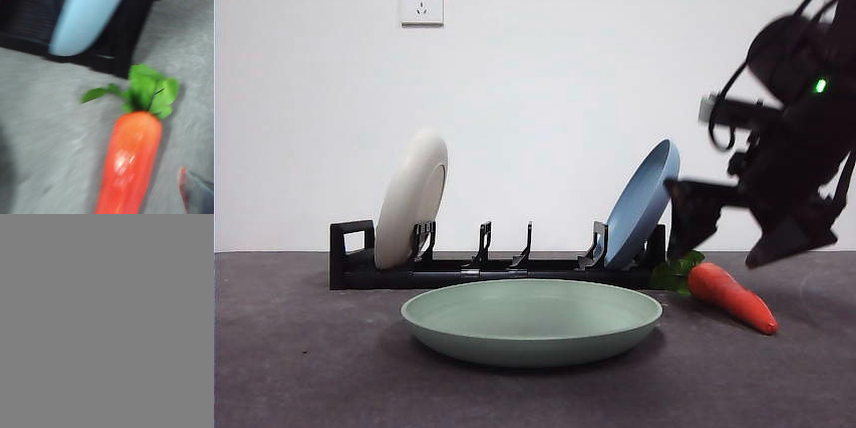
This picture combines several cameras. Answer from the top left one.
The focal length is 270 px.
Distance of the carrot at (129, 177) from the gripper fingertips?
Answer:
7.4 cm
